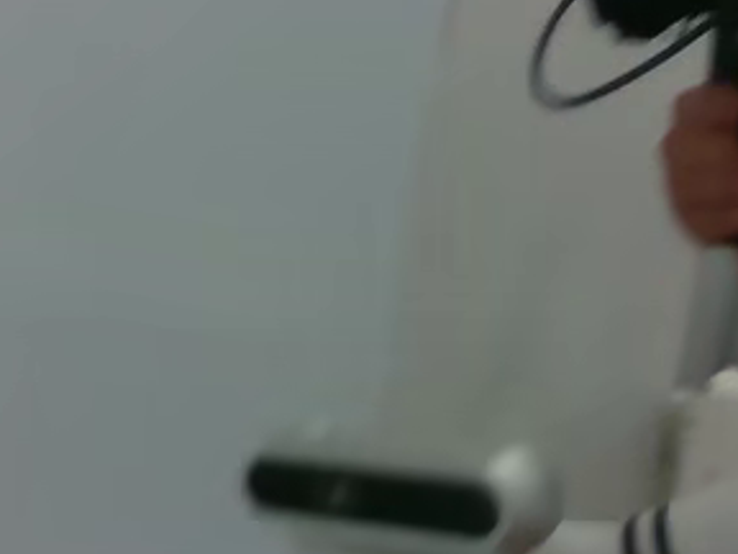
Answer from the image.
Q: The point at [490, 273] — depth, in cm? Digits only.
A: 191.0
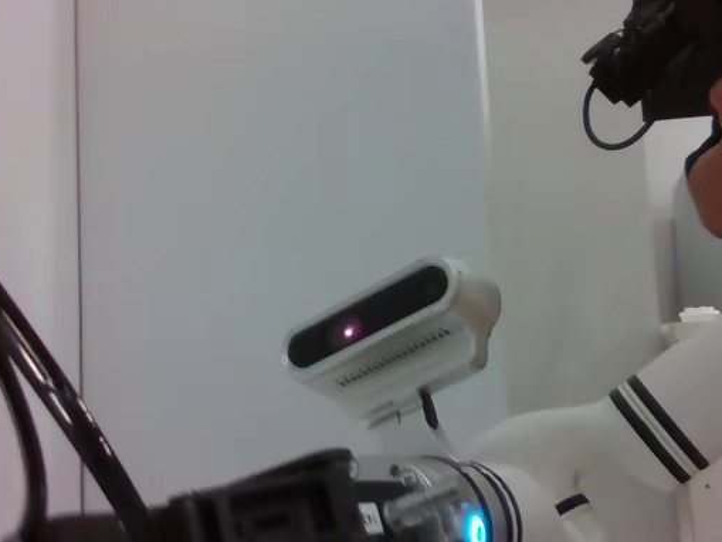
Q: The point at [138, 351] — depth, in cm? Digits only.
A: 80.0
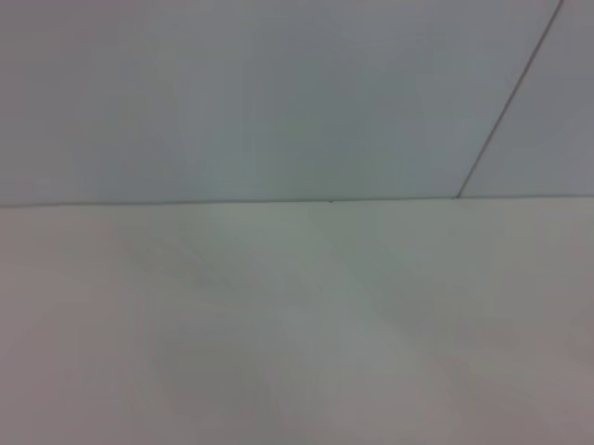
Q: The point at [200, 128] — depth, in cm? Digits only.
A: 34.7
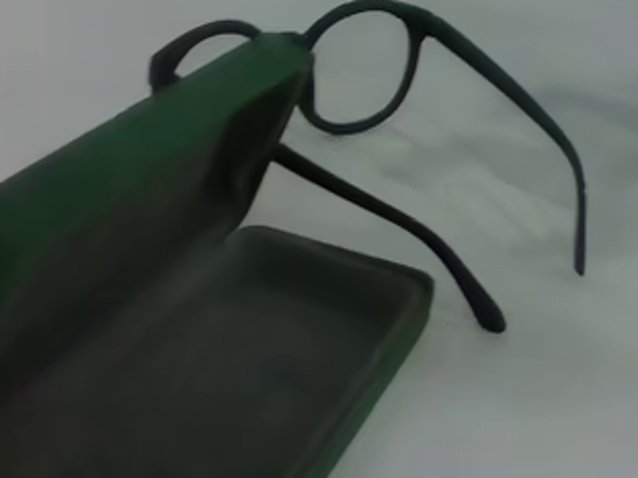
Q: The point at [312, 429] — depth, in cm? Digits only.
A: 31.4
